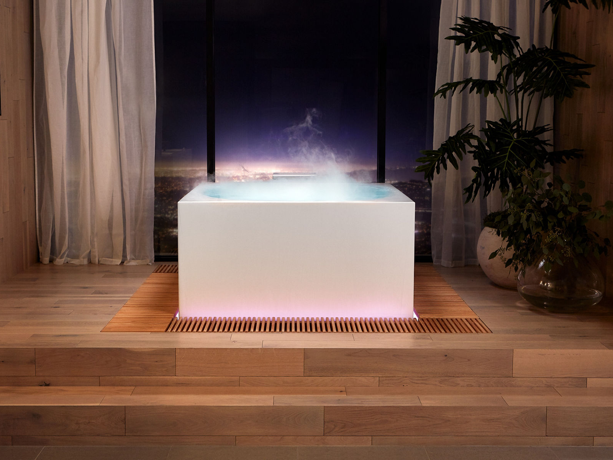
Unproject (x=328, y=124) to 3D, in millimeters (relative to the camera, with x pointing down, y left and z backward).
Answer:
(-759, -161, -4673)

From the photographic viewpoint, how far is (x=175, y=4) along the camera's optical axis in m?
4.41

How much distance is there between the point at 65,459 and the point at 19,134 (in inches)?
88.0

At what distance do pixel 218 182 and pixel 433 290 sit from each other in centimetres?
147

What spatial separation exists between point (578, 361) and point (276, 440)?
1237 mm

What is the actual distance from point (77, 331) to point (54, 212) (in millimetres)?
1502

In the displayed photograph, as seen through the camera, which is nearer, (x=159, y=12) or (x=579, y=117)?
(x=579, y=117)

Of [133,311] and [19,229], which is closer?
[133,311]

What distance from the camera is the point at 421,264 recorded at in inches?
165

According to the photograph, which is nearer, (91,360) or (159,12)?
(91,360)

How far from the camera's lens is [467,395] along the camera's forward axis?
2.48 meters

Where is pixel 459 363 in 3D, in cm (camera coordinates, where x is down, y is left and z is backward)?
(53, -60, -258)

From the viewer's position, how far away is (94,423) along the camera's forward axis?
2341 millimetres

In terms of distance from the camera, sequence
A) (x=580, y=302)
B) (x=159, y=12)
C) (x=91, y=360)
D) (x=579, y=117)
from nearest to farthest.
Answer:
(x=91, y=360) < (x=580, y=302) < (x=579, y=117) < (x=159, y=12)

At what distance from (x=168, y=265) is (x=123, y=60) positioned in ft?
4.19

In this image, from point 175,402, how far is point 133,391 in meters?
0.20

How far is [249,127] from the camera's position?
182 inches

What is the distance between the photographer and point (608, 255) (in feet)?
10.9

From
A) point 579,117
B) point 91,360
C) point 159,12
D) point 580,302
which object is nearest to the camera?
point 91,360

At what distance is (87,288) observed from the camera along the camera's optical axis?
3481 mm

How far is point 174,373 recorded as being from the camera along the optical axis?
2.56 m

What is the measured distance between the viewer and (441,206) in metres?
4.09

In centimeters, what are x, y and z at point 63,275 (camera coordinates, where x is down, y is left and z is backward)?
(26, 141, -377)
